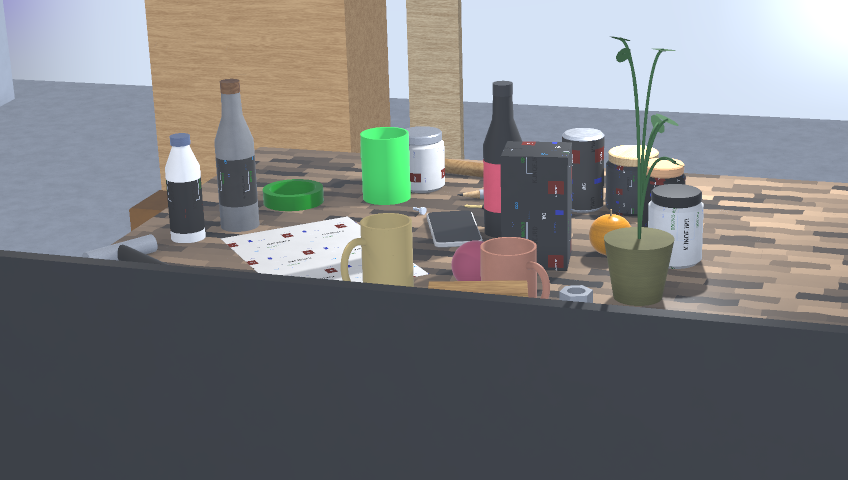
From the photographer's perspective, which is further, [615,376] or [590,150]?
[590,150]

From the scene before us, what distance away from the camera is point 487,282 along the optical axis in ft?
6.045

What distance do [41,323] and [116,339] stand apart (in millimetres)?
101

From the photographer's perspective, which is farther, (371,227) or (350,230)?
(350,230)

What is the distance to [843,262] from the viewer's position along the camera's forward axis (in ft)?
6.778

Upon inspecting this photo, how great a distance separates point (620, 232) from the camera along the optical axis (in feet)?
6.433

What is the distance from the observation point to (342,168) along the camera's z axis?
257.7 centimetres

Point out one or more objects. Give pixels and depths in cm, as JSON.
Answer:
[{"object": "phone", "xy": [453, 228], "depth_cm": 222.7}]

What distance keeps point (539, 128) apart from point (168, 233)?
4.244 m

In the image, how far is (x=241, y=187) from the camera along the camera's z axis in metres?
2.244

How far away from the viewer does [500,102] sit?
7.055ft

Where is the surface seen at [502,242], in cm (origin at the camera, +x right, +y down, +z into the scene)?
(10.4, 0.3, 193.9)

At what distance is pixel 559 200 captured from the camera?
2031mm

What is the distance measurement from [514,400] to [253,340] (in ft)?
1.015

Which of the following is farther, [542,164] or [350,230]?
[350,230]

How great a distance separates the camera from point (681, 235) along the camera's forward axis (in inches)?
80.21

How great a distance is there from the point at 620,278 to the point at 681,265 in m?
0.163

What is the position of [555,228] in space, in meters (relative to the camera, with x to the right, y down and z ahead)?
(0.183, -0.016, 2.045)
